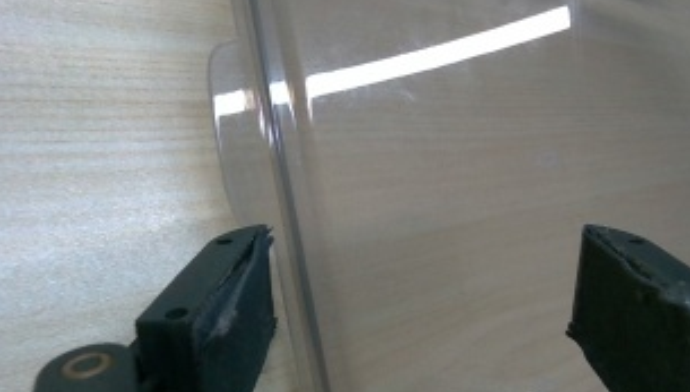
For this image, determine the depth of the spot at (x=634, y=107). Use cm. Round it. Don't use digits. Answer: twenty-four centimetres
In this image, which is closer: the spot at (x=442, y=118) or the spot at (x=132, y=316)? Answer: the spot at (x=132, y=316)
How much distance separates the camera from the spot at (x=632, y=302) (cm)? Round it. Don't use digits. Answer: seven centimetres
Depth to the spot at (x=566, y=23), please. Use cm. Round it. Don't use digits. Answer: twenty-four centimetres
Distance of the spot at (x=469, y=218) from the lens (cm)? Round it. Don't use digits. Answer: fifteen centimetres
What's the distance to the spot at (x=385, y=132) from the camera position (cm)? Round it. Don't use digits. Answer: fifteen centimetres
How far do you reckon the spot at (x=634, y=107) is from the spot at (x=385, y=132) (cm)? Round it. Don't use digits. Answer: seventeen centimetres
